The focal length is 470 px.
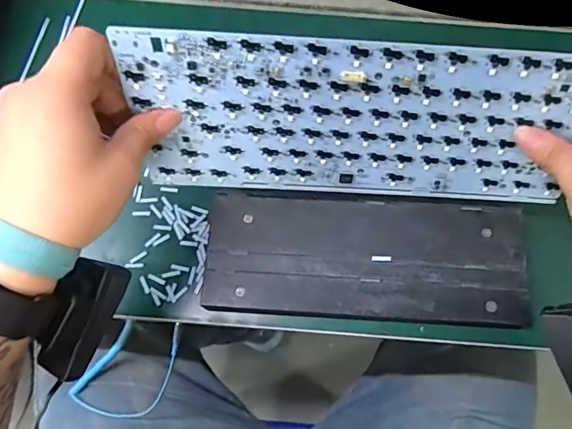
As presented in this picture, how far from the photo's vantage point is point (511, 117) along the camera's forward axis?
29.5 cm

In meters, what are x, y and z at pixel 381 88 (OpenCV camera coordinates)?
(0.059, -0.078, 0.286)

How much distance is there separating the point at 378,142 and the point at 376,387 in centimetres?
33.8

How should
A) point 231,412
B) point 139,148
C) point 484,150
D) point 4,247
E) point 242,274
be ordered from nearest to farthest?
point 4,247, point 139,148, point 484,150, point 242,274, point 231,412

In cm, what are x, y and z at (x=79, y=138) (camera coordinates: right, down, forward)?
(-10.7, -3.9, 24.9)

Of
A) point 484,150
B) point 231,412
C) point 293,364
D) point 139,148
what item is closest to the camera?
point 139,148

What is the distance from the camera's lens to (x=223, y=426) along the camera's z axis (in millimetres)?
497

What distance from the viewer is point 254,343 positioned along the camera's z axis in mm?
1009

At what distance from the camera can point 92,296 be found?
0.934ft

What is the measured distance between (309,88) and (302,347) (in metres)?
0.83

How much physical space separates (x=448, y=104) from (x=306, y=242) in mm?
148

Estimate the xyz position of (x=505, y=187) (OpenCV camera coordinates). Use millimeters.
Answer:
(166, -21, 344)

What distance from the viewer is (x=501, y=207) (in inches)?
14.46

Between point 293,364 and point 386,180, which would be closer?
point 386,180

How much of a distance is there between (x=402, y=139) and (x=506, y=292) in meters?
0.14

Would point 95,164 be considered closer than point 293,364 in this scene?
Yes

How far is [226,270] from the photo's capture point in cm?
35.9

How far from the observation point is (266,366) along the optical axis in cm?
101.6

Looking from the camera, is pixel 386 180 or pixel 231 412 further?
pixel 231 412

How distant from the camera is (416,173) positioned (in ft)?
1.11

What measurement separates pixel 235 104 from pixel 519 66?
0.17m

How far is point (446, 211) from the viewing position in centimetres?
37.0

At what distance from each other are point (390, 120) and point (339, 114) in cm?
3.4
